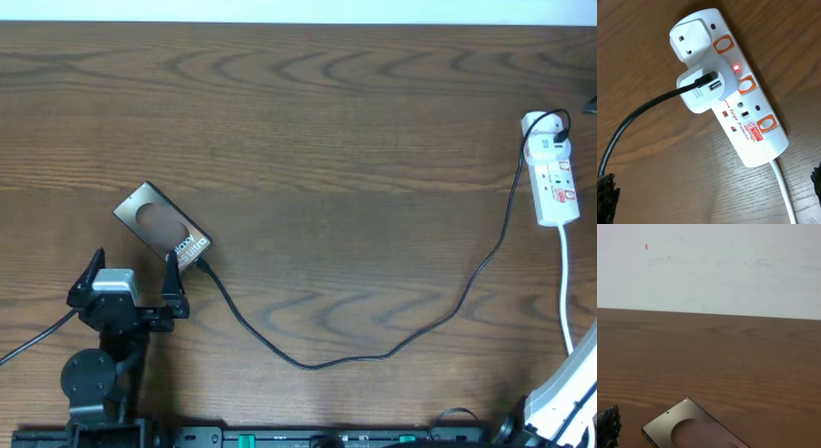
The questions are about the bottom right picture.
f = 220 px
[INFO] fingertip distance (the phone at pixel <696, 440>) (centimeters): 19.2
